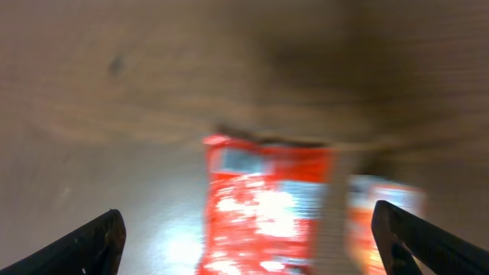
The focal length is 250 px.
For alignment with the red pouch, the direction of travel is right.
To be level with the red pouch, the gripper must still advance 100 mm.
